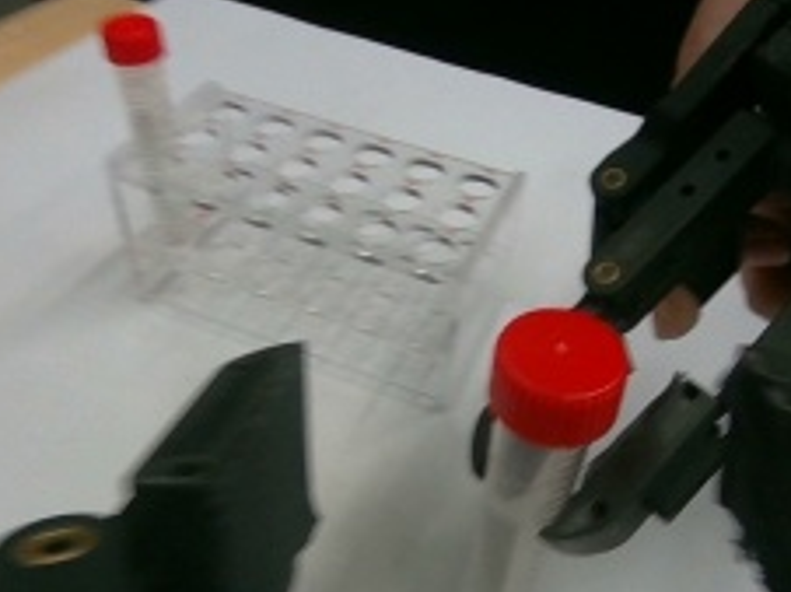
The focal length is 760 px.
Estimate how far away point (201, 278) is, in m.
0.328
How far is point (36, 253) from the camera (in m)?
0.368
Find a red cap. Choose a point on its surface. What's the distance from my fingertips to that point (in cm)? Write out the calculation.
Where the fingertips would meet: at (512, 426), depth ≈ 11.4 cm
Red cap: at (558, 380), depth ≈ 11.3 cm
Ahead = object depth − fingertip depth = 11.3 − 11.4 = -0.1 cm
Right of the fingertips ≈ 0.7 cm
Down from the fingertips ≈ -0.7 cm
Distance = √(ahead² + right² + down²) = √((-0.1)² + 0.7² + (-0.7)²) = 1.0 cm
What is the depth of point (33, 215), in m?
0.387
